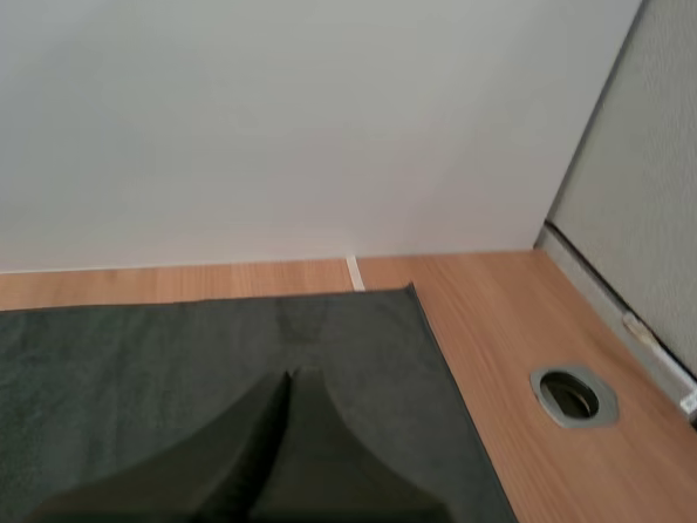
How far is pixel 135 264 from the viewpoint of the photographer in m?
0.486

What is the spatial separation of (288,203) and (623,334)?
1.229 feet

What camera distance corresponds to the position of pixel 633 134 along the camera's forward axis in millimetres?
452

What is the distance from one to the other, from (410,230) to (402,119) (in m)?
0.153

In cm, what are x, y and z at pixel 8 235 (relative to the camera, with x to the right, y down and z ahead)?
(-33.7, -2.6, 44.5)

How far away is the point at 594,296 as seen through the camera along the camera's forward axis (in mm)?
496

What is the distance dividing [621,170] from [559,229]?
0.376ft

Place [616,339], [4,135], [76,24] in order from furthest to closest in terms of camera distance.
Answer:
[616,339] > [4,135] > [76,24]

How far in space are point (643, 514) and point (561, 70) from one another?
41.9cm

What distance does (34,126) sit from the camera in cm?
38.2

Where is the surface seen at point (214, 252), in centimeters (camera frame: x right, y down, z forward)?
(-15.4, -1.0, 52.1)

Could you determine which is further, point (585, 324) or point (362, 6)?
point (585, 324)

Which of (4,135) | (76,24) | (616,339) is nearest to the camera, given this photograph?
(76,24)

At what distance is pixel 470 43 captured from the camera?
1.429 ft

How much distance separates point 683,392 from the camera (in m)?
0.407

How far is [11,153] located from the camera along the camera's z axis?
393 mm

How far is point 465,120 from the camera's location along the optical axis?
1.613 ft

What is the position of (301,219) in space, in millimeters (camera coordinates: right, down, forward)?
(-54, -48, 524)

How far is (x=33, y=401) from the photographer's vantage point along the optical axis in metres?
0.358

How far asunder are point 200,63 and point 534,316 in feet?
1.306

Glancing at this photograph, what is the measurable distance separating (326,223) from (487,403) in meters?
0.265
